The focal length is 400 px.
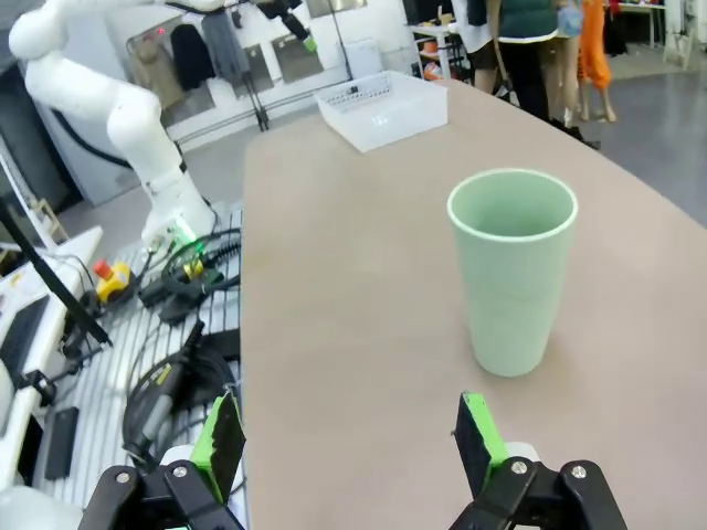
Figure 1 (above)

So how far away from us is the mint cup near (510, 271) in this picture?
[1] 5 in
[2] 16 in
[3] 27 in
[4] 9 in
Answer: [4] 9 in
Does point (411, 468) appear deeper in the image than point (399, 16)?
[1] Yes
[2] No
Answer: [2] No
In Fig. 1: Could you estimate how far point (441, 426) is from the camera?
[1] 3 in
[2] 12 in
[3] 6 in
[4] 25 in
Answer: [2] 12 in
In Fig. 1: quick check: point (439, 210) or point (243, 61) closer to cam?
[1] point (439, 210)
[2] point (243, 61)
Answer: [1] point (439, 210)
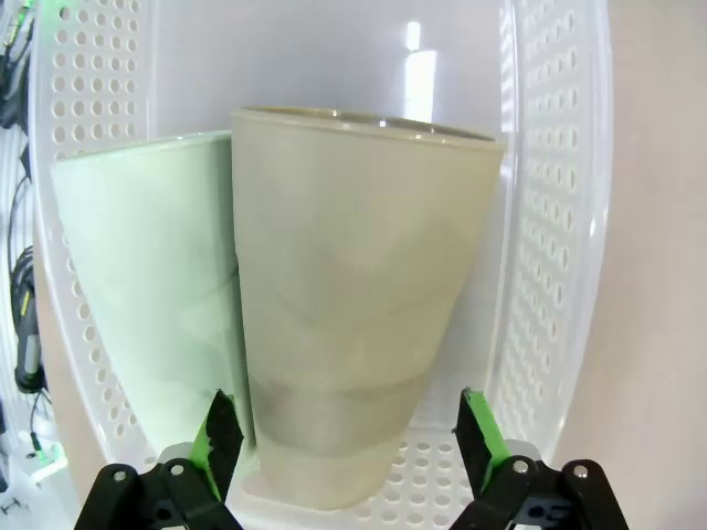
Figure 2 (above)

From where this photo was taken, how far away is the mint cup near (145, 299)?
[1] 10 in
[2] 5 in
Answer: [2] 5 in
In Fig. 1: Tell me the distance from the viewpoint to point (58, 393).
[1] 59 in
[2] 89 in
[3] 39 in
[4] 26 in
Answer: [4] 26 in
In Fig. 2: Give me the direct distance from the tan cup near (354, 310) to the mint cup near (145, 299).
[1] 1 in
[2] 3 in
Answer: [2] 3 in
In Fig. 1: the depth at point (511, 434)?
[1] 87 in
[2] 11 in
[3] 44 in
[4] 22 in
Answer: [2] 11 in
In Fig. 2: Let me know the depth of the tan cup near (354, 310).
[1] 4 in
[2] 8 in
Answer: [1] 4 in
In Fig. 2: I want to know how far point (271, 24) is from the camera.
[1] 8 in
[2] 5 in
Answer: [1] 8 in
